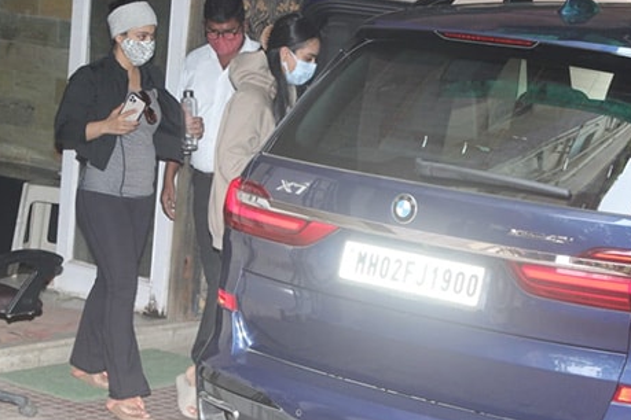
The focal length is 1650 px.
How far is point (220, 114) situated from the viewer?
817 centimetres

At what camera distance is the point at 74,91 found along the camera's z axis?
7370mm

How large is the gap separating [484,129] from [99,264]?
2.77 m

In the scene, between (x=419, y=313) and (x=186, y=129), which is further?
(x=186, y=129)

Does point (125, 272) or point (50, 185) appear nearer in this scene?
point (125, 272)

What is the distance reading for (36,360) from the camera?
27.4 feet

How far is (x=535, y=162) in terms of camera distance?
500 cm

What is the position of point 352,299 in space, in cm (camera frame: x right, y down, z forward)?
(11, 28, 505)

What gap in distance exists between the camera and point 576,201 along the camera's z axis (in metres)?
4.83

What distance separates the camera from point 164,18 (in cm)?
940

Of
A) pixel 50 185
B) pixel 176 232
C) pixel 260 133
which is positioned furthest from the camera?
pixel 50 185

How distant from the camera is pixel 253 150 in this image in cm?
730

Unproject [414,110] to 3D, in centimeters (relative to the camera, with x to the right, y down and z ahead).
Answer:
(32, -32, 529)

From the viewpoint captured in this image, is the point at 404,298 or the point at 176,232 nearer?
the point at 404,298

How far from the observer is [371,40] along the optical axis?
18.2 ft

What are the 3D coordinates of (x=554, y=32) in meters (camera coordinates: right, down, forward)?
(0.76, -0.56, 5.26)

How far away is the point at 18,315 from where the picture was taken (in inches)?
291

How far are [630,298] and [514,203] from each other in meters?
0.45

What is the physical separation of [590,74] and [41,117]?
30.5 feet

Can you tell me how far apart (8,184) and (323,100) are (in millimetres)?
8547

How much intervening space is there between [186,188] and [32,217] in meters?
1.80

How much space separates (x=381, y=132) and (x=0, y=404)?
10.2 feet

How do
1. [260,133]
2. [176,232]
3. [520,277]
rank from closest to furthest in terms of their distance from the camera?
[520,277] → [260,133] → [176,232]
